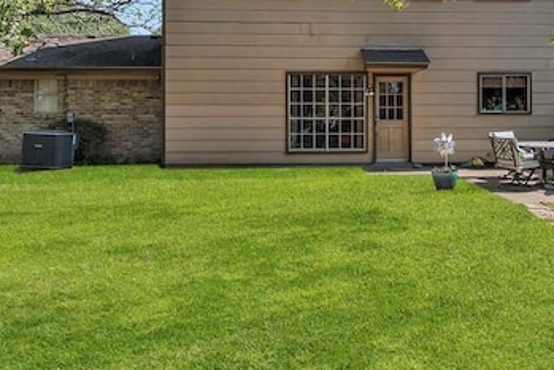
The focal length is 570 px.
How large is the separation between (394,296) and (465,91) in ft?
30.9

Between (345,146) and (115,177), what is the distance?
4.96 meters

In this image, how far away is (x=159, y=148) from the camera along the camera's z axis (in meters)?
14.0

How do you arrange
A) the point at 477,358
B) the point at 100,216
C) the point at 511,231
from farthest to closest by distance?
the point at 100,216, the point at 511,231, the point at 477,358

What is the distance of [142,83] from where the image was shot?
13.8 metres

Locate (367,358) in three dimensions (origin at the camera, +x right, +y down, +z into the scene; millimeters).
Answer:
(495, 921, 3122)

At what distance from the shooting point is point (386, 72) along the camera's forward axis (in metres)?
12.0

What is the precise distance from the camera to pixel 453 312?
3.70m

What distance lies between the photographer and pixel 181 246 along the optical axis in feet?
19.0

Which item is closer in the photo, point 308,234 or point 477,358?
point 477,358

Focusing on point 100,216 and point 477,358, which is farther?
point 100,216

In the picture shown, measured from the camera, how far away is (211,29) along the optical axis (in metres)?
12.6

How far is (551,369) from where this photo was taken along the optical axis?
2.87 m

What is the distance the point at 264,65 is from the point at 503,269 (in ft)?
29.5

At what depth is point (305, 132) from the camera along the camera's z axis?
12925mm

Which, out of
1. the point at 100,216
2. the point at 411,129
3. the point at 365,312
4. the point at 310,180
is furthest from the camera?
the point at 411,129

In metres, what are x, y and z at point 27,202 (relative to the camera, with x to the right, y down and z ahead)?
(-3.51, 0.21, 8.68)

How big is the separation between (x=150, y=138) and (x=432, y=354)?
11694 mm

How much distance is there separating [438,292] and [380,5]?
31.5 ft

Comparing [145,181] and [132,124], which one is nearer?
[145,181]

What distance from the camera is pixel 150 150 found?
14.0 metres

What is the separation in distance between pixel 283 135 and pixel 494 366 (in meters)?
10.2

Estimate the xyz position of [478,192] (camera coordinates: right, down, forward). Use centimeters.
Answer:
(306, 13, 836)
